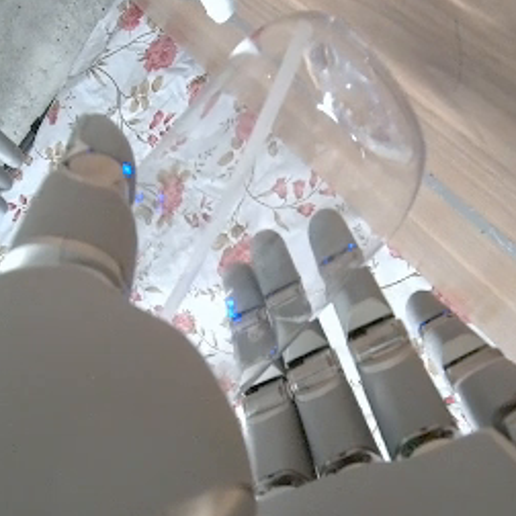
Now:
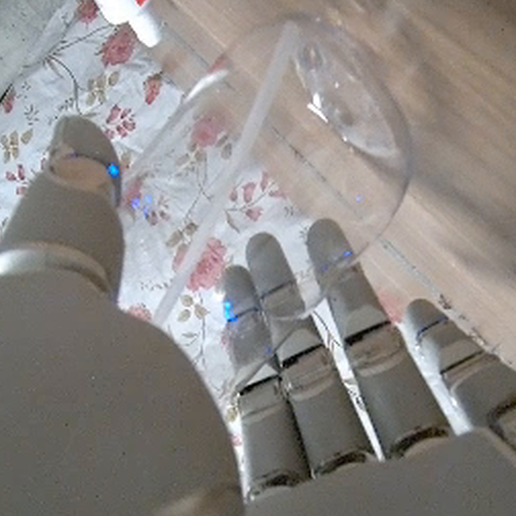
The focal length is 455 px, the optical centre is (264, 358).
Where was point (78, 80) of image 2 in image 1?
[122, 88]
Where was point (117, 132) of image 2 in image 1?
[159, 137]
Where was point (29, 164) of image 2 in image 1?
hidden
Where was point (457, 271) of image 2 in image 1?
out of view
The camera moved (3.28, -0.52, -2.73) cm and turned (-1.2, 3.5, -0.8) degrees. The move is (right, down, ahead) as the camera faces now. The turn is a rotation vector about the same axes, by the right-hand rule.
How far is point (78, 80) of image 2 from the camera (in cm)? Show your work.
In image 1: (122, 88)
Lens distortion: small, but non-square pixels can throw off triangulation
Depth ≈ 74.2 cm
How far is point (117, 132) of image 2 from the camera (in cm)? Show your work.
In image 1: (159, 137)
Lens distortion: small, but non-square pixels can throw off triangulation
Depth ≈ 72.2 cm
